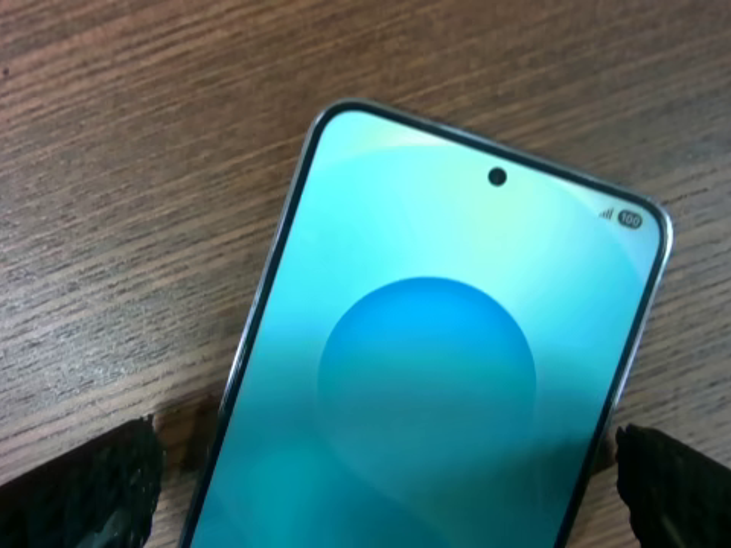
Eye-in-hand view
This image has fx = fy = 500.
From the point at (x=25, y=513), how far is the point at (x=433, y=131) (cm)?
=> 8.5
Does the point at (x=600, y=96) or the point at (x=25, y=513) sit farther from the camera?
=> point at (x=600, y=96)
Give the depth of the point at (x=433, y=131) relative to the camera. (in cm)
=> 9.3
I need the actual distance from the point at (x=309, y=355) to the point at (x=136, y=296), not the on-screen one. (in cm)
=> 3.9
